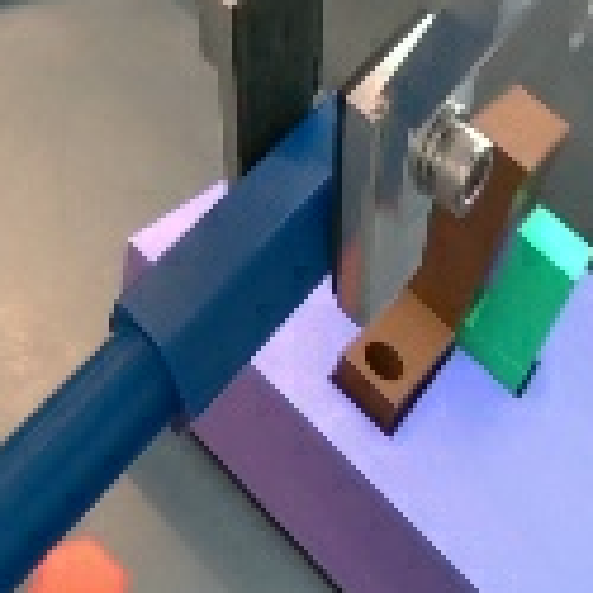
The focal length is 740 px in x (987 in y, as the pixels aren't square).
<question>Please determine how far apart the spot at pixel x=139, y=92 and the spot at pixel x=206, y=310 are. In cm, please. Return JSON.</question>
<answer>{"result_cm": 40.9}</answer>
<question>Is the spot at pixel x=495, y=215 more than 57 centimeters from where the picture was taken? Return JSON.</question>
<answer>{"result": false}</answer>
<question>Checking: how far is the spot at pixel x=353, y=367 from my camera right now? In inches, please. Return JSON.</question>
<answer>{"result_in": 12.5}</answer>
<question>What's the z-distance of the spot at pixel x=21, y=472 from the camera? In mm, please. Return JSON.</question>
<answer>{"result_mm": 120}</answer>
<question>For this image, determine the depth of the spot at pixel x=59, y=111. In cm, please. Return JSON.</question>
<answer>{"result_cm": 47.0}</answer>
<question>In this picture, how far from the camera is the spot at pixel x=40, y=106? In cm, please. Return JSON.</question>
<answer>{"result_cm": 46.5}</answer>
